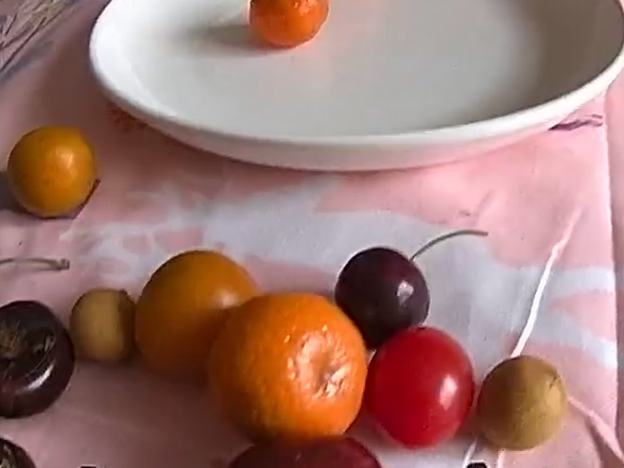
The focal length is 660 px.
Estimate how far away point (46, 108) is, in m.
0.306
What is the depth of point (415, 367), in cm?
16.3
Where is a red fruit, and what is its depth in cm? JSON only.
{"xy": [418, 396], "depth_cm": 16.1}
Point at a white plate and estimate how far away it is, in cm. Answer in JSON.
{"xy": [484, 32], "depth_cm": 30.1}
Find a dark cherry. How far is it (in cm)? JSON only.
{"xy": [13, 362], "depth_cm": 18.4}
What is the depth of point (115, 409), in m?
0.194
